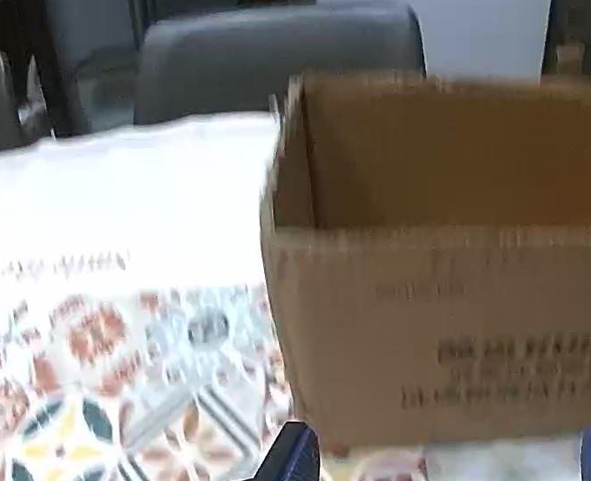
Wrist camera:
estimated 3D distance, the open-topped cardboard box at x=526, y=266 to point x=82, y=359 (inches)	12.1
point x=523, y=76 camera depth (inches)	51.8
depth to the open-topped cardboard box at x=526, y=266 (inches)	7.1
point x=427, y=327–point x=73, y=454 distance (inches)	9.3
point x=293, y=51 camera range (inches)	25.4
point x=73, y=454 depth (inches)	11.9
